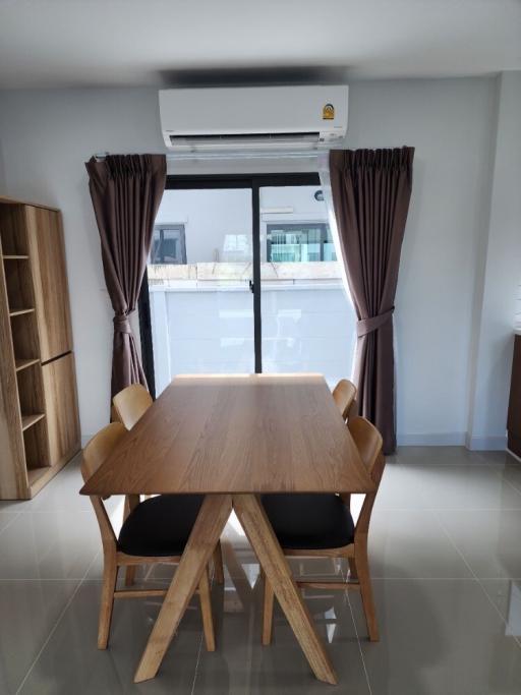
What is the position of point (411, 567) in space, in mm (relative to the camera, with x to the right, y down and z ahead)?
(716, 1041, 2223)

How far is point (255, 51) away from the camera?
2666 mm

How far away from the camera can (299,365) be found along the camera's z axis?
3.84 meters

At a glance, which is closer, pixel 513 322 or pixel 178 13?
pixel 178 13

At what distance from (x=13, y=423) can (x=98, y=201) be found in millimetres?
1567

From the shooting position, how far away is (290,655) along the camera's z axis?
1.73m

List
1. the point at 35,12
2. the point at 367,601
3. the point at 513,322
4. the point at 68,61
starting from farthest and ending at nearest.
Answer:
the point at 513,322, the point at 68,61, the point at 35,12, the point at 367,601

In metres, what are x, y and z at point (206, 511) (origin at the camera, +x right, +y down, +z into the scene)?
(-0.18, 0.54, 1.56)

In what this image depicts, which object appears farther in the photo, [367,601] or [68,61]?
[68,61]

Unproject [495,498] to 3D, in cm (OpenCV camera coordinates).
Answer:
(144, 92, 287)

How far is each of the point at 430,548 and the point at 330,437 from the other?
1037mm

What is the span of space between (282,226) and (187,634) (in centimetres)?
268

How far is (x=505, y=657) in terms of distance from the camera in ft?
5.65

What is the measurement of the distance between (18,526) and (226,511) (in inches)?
66.3

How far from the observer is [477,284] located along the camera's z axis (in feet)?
11.2

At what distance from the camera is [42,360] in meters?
3.12

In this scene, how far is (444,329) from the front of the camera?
352 cm

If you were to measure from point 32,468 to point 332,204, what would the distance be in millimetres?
2753

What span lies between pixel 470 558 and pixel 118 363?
253 cm

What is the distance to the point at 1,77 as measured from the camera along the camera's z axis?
118 inches

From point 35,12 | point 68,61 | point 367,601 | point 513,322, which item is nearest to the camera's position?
point 367,601

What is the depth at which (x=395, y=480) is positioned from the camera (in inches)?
122
